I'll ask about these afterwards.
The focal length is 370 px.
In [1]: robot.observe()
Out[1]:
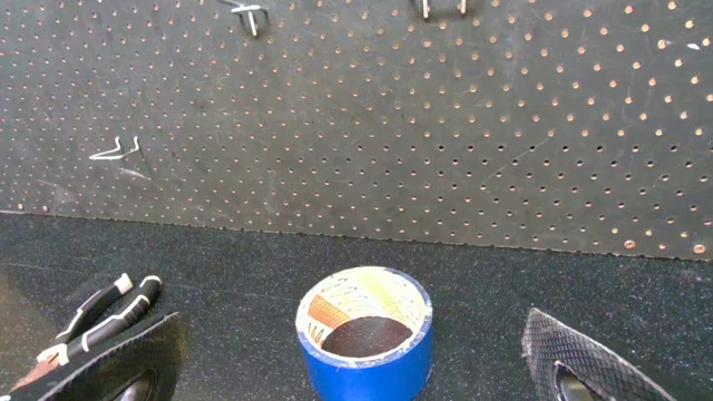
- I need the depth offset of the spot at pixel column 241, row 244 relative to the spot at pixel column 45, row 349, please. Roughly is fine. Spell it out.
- four inches
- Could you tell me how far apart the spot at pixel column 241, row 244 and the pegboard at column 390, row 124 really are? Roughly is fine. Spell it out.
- nine inches
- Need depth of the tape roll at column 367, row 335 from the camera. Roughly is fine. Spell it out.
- twelve inches
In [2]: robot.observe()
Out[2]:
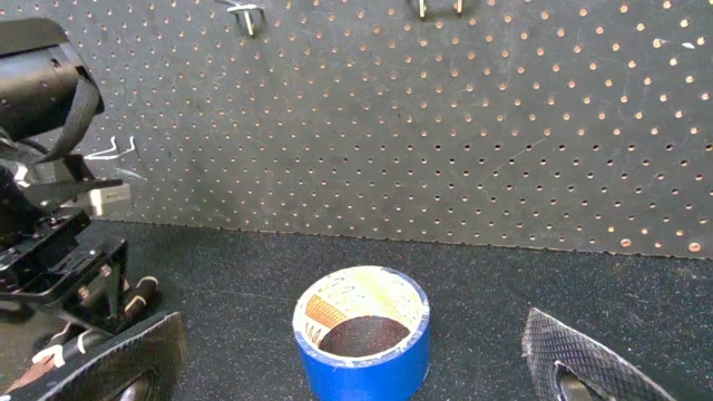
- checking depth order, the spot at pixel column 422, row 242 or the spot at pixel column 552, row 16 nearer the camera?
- the spot at pixel column 552, row 16
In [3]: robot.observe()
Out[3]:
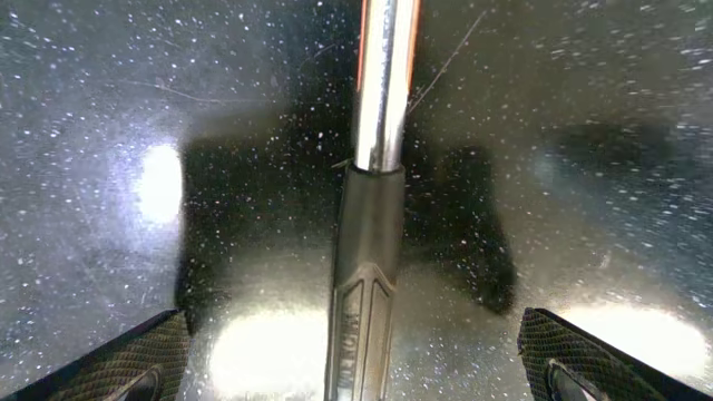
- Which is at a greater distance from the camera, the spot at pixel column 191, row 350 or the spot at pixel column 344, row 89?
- the spot at pixel column 191, row 350
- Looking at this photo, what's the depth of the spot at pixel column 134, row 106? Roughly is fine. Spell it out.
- four inches
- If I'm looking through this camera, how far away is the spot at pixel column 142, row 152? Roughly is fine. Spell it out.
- four inches
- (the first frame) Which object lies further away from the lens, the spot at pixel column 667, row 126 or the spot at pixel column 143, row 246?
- the spot at pixel column 143, row 246
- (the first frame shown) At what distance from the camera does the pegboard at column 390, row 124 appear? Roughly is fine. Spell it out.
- fourteen inches
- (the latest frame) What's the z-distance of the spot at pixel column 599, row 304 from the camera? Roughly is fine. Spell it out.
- four inches
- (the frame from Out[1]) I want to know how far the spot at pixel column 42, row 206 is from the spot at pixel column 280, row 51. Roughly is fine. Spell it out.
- nineteen inches
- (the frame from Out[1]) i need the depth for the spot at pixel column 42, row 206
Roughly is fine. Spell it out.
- twenty-two inches
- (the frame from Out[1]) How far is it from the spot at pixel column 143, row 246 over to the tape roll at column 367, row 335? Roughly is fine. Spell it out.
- twelve inches
